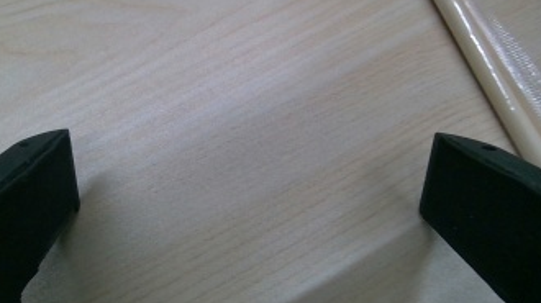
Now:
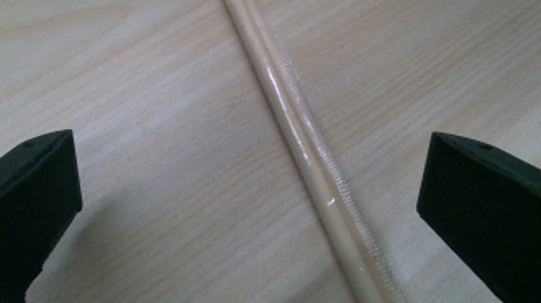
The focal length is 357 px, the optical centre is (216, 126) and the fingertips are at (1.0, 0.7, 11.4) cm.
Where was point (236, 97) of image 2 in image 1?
[428, 50]
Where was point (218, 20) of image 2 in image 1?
out of view
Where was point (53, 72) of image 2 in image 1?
[240, 12]
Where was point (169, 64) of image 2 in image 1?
[355, 13]
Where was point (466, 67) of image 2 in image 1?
out of view
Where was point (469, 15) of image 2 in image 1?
out of view
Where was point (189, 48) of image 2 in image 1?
out of view
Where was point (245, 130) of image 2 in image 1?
[440, 83]
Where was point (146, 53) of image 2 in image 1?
[330, 0]
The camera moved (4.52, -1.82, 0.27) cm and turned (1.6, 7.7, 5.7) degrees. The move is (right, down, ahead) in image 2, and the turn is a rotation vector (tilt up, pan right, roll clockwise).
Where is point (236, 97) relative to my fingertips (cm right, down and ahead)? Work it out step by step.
Same point in image 1: (428, 50)
Lens distortion: small
With the camera's turn undone = (428, 50) rotated by (-1.6, -7.7, -5.7) degrees = (359, 48)
Disparity in x = 359 − 236 = 123 px
Pixels from centre = 359 − 216 = 143 px
Depth = (focal length × move right − pixels from centre × move ahead) ÷ disparity = (357 × 4.52 − 143 × 0.27) ÷ 123 = (1613.64 − 38.61) ÷ 123 = 1575.03 ÷ 123 = 12.8 cm
Right of the camera = (x − centre x) × depth ÷ focal length = (236 − 216) × 12.8 ÷ 357 = 0.7 cm
Down from the camera = (y − centre y) × depth ÷ focal length = (97 − 126) × 12.8 ÷ 357 = -1.0 cm
Offset = (right, down, depth) − fingertips = (0.7, -1.0, 12.8) − (1.0, 0.7, 11.4) = (-0.3, -1.7, 1.4) cm
Between the fingers? no
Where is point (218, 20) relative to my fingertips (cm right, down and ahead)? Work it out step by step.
Same point in image 1: out of view, so can't triangulate
Depth ≈ 14.2 cm
Right of the camera = (x − centre x) × depth ÷ focal length = (218 − 216) × 14.2 ÷ 357 = 0.1 cm
Down from the camera = (y − centre y) × depth ÷ focal length = (20 − 126) × 14.2 ÷ 357 = -4.2 cm
Offset = (right, down, depth) − fingertips = (0.1, -4.2, 14.2) − (1.0, 0.7, 11.4) = (-0.9, -4.9, 2.8) cm
Between the fingers? no
